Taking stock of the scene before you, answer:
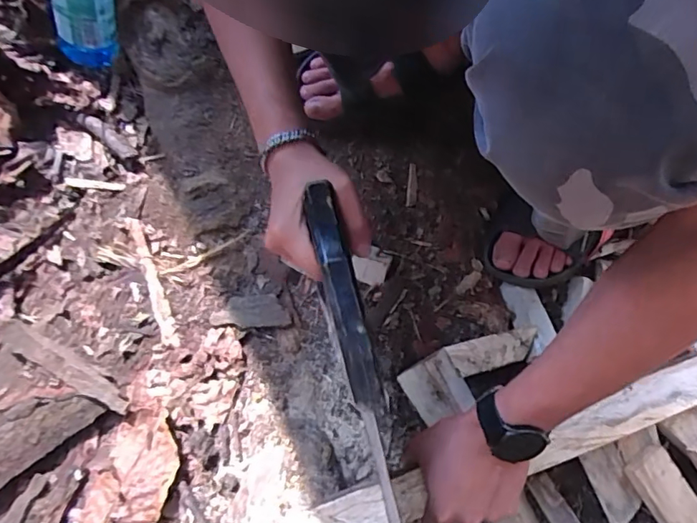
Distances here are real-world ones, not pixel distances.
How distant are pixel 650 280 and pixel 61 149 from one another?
0.65 meters

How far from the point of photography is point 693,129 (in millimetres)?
182

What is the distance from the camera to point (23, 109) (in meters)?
0.66

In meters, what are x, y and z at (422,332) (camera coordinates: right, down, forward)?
(0.087, 0.078, 0.577)

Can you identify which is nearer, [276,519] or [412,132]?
[276,519]

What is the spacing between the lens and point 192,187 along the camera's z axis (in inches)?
24.33

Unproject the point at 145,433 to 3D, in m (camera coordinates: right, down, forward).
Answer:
(-0.198, 0.172, 0.564)

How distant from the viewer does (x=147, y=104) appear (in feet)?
2.12

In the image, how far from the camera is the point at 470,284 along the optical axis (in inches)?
22.70

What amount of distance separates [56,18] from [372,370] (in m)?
0.55

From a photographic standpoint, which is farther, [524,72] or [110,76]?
[110,76]

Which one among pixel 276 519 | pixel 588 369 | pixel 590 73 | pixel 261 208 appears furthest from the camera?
pixel 261 208

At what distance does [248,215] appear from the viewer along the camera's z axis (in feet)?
2.06

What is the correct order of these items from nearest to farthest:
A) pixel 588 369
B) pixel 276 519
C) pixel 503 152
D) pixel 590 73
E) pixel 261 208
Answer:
pixel 590 73 < pixel 503 152 < pixel 588 369 < pixel 276 519 < pixel 261 208

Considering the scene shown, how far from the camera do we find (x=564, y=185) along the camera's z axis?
0.22 meters

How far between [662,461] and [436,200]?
368 mm

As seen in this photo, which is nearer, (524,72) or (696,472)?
(524,72)

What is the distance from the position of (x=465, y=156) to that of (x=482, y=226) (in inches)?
3.70

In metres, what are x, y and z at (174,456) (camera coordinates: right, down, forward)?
(-0.165, 0.190, 0.547)

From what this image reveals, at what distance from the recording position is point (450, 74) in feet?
2.05

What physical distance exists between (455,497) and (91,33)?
2.091ft

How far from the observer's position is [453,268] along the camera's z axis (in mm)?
595

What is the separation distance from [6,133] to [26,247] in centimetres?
14.3
